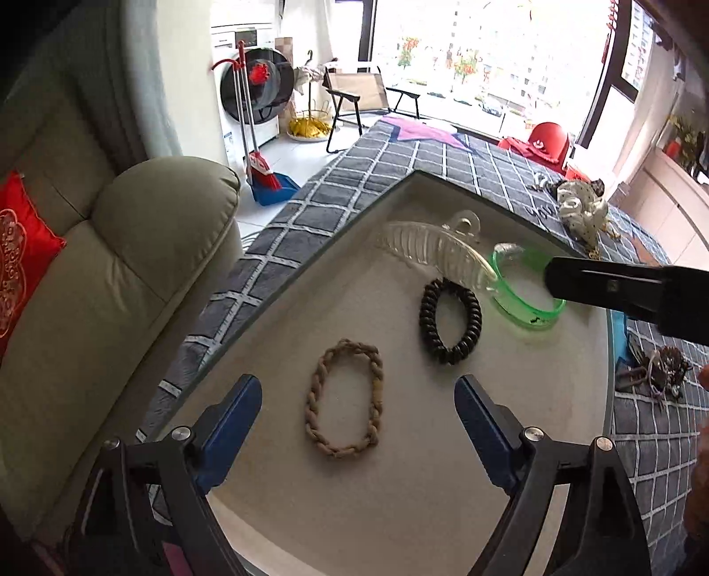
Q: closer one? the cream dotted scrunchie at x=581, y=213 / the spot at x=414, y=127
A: the cream dotted scrunchie at x=581, y=213
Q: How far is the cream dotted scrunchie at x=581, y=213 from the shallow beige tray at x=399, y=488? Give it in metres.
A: about 0.364 m
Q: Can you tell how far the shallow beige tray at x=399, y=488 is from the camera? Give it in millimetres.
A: about 112 mm
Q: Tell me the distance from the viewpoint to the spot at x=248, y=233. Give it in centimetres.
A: about 105.4 cm
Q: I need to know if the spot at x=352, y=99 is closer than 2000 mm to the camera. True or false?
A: true
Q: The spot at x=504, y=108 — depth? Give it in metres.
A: about 1.447 m
